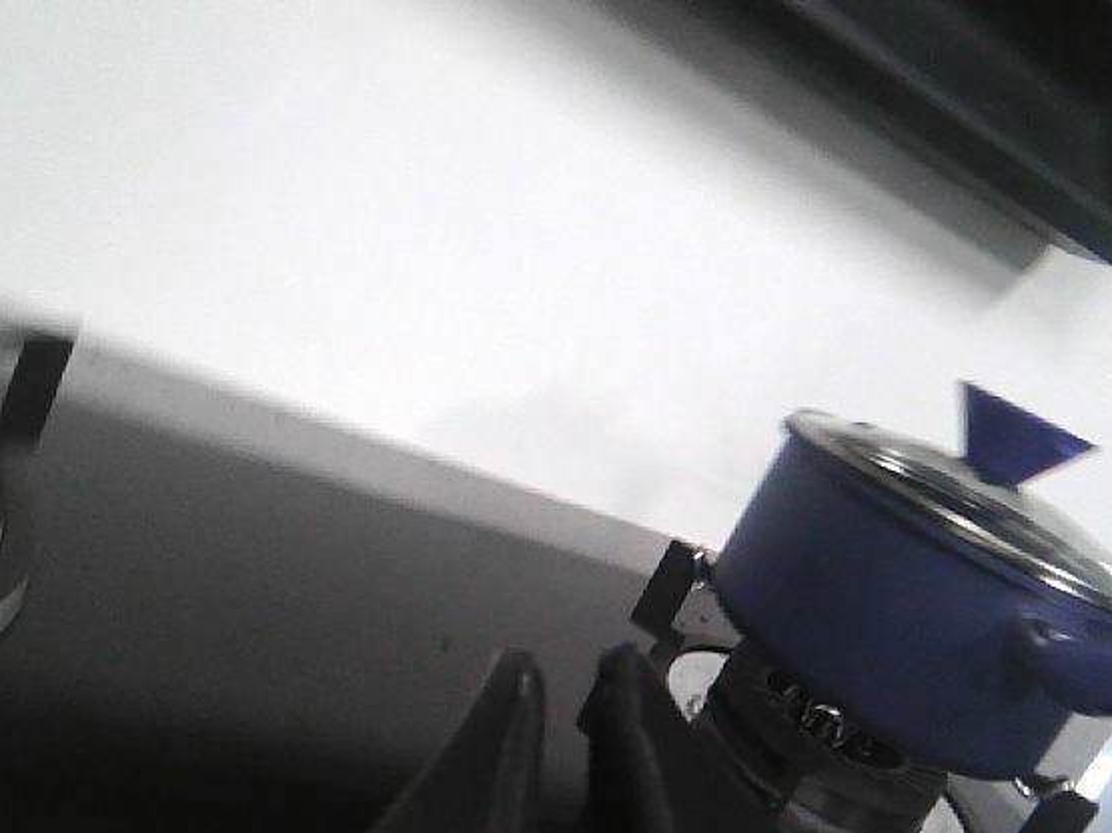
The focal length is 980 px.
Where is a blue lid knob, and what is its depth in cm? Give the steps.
Position in the image: (1010, 445)
Edges: (994, 482), (1029, 413)
Size in the image = sqrt((1029 - 994)^2 + (482 - 413)^2) = 77 px
Physical size: about 3.3 cm
Distance from the camera = focal length * physical size / size in the image = 980 * 3.3 / 77 = 42.0 cm
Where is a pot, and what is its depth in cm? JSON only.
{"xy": [930, 599], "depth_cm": 36.2}
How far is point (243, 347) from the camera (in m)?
0.581
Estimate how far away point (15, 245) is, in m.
0.524
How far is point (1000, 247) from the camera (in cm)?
70.8
